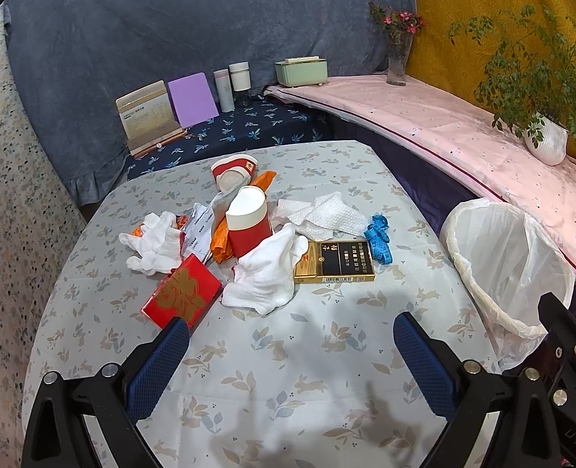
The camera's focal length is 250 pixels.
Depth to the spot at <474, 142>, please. 47.0 cm
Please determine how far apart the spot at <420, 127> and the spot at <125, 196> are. 71.5 cm
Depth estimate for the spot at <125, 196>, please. 50.9 cm
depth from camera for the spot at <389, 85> 90.8 cm
